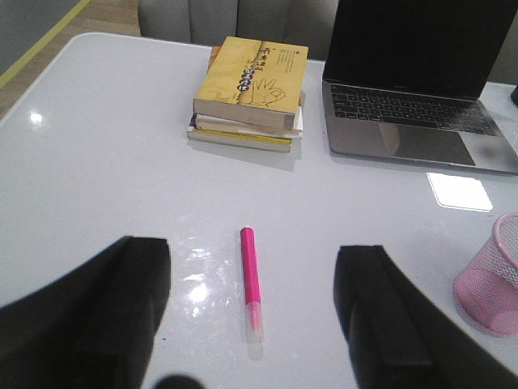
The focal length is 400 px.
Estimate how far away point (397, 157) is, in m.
0.598
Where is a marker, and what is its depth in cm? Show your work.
Pixel: (252, 293)
Edge pixels: (246, 227), (255, 342)
Size in the image = √((255 - 246)² + (342 - 227)²) = 115 px
Real size ≈ 12.6 cm
Depth = focal length · real size / size in the image = 400 · 12.6 / 115 = 43.8 cm
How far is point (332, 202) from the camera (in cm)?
52.6
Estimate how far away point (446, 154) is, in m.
0.616
